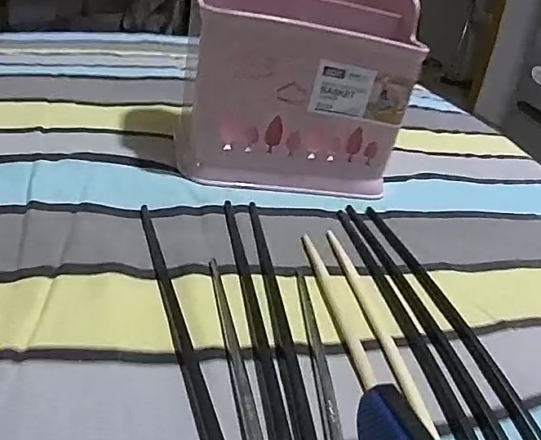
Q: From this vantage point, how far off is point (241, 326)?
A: 218 millimeters
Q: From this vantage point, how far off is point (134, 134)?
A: 346 millimeters
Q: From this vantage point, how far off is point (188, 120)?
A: 315 millimeters
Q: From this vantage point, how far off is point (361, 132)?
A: 322 millimeters
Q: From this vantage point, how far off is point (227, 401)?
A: 183 millimeters
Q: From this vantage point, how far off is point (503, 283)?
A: 298 millimeters
